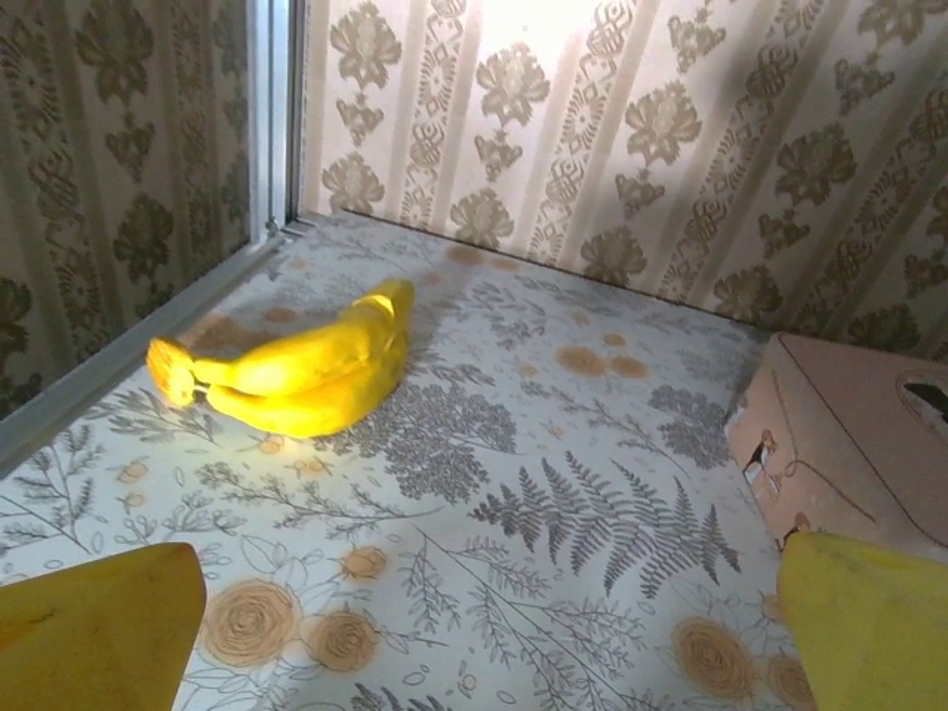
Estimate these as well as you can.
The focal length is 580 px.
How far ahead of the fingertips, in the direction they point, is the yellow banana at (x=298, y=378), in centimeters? Approximately 20.1 centimeters.
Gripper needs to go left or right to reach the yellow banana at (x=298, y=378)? I'd say left.
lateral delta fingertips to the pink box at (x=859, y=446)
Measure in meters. 0.195 meters to the right.
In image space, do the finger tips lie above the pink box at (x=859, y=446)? No.
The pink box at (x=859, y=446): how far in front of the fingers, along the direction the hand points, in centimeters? 17.8 centimeters along the approach axis.
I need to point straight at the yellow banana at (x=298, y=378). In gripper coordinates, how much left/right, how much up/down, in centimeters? It's 9.9 centimeters to the left and 7.3 centimeters down.
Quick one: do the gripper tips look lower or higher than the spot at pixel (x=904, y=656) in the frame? In the frame, the gripper tips appear higher than the spot at pixel (x=904, y=656).
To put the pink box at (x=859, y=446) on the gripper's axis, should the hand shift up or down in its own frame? For pointing at the pink box at (x=859, y=446), the required vertical shift in the gripper's own frame is down.
